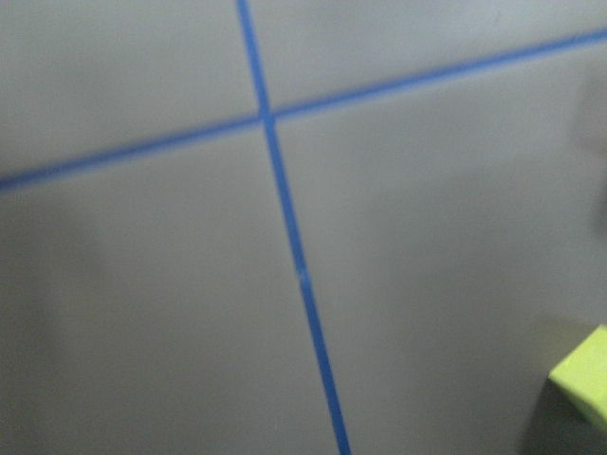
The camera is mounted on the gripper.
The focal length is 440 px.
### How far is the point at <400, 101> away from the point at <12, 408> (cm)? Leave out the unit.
41.7

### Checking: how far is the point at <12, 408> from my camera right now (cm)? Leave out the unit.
37.2

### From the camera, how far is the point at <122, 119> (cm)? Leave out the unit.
36.9

